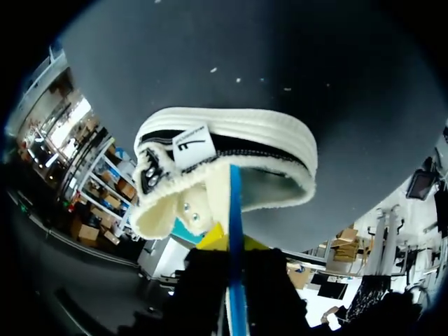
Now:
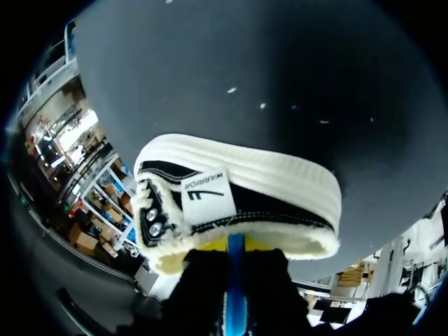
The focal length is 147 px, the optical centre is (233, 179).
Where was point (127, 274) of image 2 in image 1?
[129, 259]
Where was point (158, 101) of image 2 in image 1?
[152, 82]
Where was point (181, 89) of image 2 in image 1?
[172, 71]
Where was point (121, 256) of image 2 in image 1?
[123, 242]
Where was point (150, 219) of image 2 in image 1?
[149, 175]
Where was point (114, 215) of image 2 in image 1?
[112, 201]
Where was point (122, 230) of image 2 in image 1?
[122, 215]
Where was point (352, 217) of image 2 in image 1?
[328, 173]
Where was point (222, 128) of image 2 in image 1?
[206, 98]
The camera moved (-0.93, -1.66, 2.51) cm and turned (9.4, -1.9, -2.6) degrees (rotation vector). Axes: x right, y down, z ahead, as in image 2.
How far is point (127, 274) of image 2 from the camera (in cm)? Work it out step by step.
In image 1: (129, 259)
Lens distortion: too large to triangulate
Depth ≈ 298.1 cm
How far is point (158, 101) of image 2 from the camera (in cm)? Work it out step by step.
In image 1: (152, 82)
Lens distortion: too large to triangulate
Depth ≈ 11.8 cm
